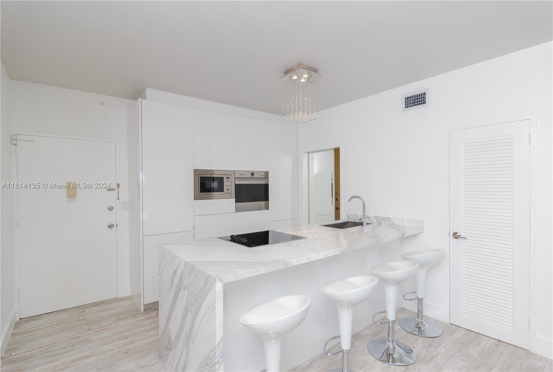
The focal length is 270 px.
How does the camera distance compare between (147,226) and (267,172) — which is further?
(267,172)

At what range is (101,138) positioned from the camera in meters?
3.51

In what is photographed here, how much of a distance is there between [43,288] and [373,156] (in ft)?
14.1

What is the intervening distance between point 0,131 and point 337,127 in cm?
380

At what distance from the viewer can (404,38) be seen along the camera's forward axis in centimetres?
221

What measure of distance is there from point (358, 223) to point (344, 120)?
59.8 inches

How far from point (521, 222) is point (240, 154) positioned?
3179 mm

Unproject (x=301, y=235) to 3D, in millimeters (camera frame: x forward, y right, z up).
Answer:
(2512, 231, -457)

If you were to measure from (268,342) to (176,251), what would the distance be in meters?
0.93

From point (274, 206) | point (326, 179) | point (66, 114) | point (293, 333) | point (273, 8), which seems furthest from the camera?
point (326, 179)

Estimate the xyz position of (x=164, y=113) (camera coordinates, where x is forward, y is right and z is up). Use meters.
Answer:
(3.25, -1.33, 0.86)

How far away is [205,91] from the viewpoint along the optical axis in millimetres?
3404

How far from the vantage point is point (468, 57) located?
8.40 feet

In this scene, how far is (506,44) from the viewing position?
2.33m

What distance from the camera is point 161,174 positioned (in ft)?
10.6

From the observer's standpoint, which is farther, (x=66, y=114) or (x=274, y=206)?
(x=274, y=206)

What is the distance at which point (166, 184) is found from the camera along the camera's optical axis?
3256 millimetres

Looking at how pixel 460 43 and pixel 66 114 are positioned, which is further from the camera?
pixel 66 114

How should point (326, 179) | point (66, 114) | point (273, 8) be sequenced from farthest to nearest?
point (326, 179)
point (66, 114)
point (273, 8)

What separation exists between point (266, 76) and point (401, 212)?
2.24 metres

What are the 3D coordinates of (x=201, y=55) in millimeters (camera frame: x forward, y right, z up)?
(2457, -675, 1173)

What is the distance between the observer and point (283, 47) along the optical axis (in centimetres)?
230

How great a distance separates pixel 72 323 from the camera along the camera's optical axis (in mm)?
2918
